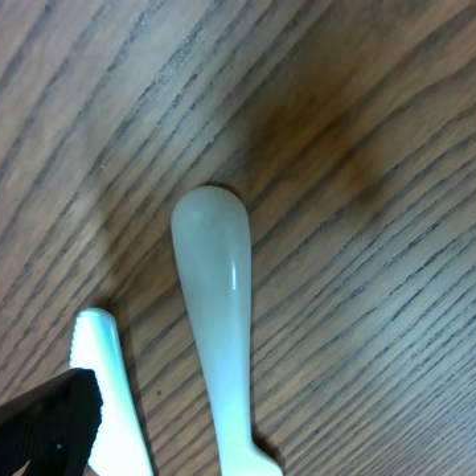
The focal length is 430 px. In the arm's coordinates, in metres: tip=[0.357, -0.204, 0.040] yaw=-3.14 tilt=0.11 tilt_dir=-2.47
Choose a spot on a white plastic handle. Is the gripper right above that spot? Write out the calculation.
White plastic handle: pixel (212, 243)
Spot straight below the gripper: (282, 293)
Offset right in the picture ≈ -0.021 m
Offset up in the picture ≈ 0.019 m
Picture right, in the arm's axes = (cos(yaw), sin(yaw)) = (cos(-3.14), sin(-3.14)) = (-1.000, -0.002)
Picture up, in the arm's axes = (-sin(yaw), cos(yaw)) = (0.002, -1.000)
Move = offset right * picture right + offset up * picture up = -0.021 * (-1.000, -0.002) + 0.019 * (0.002, -1.000) = (0.021, -0.019) m
Goal = tip + move = (0.357, -0.204) + (0.021, -0.019) = (0.378, -0.223) m
Length of the move = sqrt(0.021^2 + (-0.019)^2) = 0.028 m
Lined up (within 0.02 m)? 0.028 >= 0.02, so no
